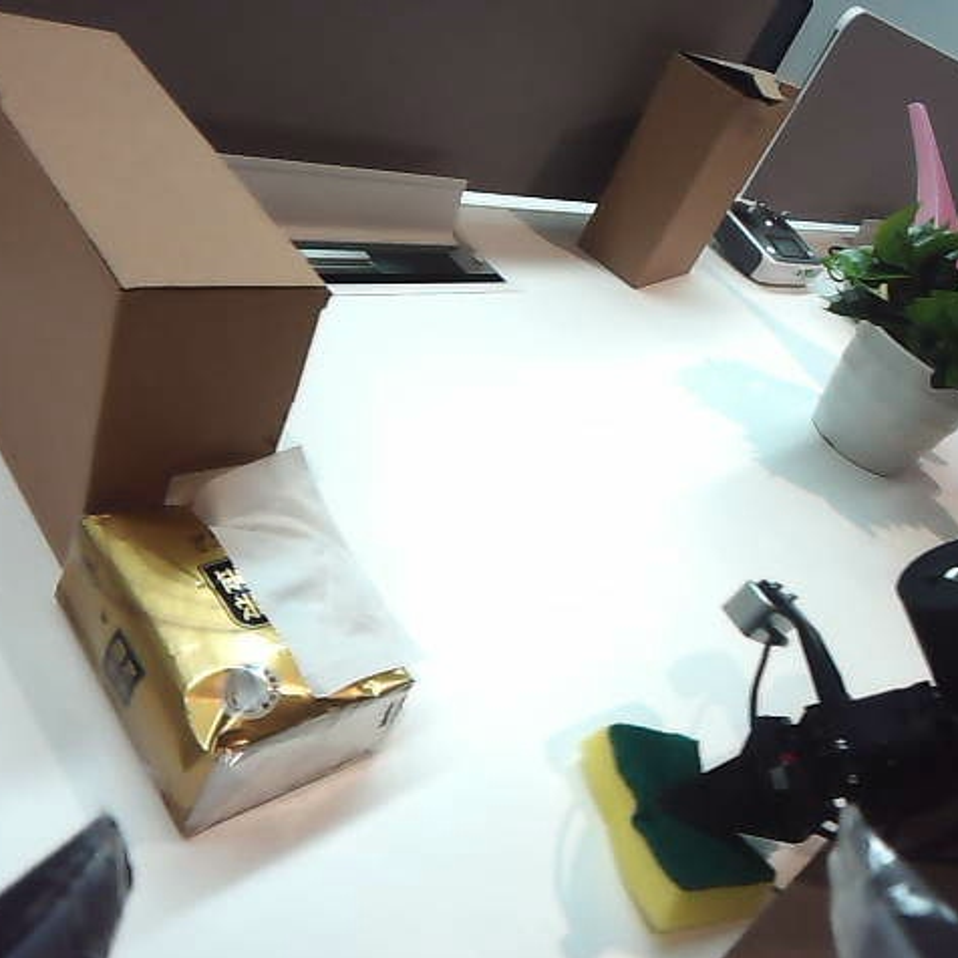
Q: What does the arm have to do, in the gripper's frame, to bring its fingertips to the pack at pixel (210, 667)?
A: Move the gripper 13.8cm to the left, 16.6cm down and 22.5cm forward.
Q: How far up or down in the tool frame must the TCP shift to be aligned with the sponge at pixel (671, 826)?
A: Move the gripper 30.3cm down.
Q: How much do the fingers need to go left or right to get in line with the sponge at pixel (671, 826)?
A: Roughly 6.0cm to the right.
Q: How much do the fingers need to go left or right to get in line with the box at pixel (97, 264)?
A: Roughly 17.5cm to the left.
